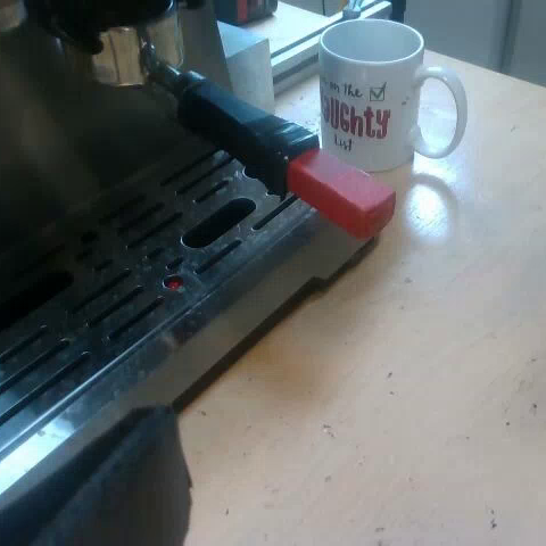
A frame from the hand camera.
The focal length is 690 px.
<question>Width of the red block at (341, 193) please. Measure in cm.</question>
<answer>Something like 2.6 cm.</answer>
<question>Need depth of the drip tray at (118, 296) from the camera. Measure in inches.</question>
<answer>Roughly 14.8 in.</answer>
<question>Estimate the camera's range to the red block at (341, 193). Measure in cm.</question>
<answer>Depth: 28.9 cm.</answer>
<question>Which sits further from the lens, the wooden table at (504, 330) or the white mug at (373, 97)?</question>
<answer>That would be the white mug.</answer>
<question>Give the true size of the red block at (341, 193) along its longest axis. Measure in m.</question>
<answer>0.052 m or so.</answer>
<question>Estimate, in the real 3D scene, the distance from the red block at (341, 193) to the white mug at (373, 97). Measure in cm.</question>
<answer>It's about 25.1 cm.</answer>
